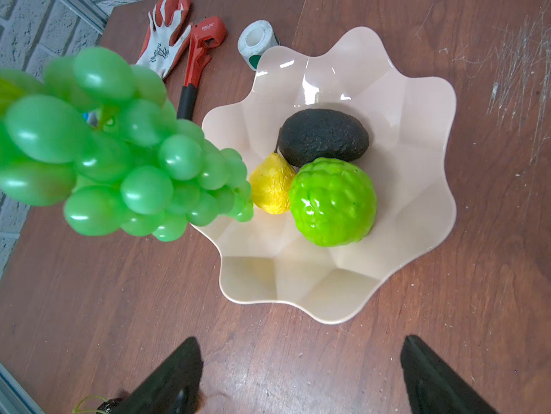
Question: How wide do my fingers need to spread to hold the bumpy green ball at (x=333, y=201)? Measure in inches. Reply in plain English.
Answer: The bumpy green ball at (x=333, y=201) has a width of 2.9 in.

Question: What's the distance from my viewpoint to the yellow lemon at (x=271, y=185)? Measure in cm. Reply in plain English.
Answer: In this image, the depth of the yellow lemon at (x=271, y=185) is roughly 23.5 cm.

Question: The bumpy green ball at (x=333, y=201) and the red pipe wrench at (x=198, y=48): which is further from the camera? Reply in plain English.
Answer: Given the bumpy green ball at (x=333, y=201) and the red pipe wrench at (x=198, y=48), the farther one from the lens is the red pipe wrench.

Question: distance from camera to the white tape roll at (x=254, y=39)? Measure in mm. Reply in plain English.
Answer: The white tape roll at (x=254, y=39) sits 333 mm from the camera.

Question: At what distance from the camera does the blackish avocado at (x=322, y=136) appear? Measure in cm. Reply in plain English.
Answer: The camera is separated from the blackish avocado at (x=322, y=136) by 22.3 cm.

